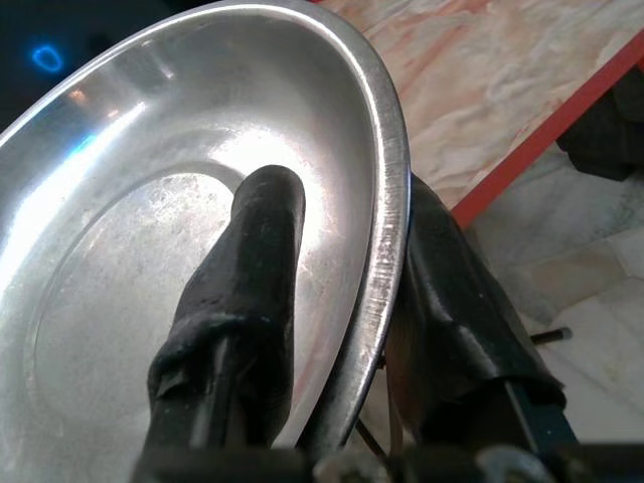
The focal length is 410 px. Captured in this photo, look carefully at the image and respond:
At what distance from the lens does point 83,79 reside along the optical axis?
18.0cm

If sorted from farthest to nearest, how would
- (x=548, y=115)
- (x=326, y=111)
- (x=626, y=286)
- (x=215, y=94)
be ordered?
(x=626, y=286), (x=548, y=115), (x=215, y=94), (x=326, y=111)

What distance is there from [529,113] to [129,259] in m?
0.23

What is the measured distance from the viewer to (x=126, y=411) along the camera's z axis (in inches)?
4.59

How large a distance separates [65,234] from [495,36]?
32.9 cm

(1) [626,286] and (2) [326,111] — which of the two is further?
(1) [626,286]

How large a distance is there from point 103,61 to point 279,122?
9.5cm

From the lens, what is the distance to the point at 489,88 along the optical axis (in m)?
0.27

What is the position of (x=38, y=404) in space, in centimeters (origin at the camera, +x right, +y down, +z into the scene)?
(-9.3, 5.5, 13.1)

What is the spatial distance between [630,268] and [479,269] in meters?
1.07

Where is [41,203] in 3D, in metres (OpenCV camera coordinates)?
(-0.128, -0.014, 0.181)

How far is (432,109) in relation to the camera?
299 mm

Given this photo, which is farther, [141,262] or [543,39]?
[543,39]

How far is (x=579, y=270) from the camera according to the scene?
0.96 metres

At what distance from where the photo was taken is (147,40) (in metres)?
0.17

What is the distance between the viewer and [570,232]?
1055mm

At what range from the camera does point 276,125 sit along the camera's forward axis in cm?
14.3

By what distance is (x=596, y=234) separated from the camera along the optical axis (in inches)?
39.47

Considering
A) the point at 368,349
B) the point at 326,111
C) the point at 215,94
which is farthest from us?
the point at 215,94

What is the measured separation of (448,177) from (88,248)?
19.5 centimetres

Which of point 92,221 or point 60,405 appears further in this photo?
point 92,221

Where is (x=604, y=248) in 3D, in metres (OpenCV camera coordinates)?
(0.682, 0.030, 0.964)
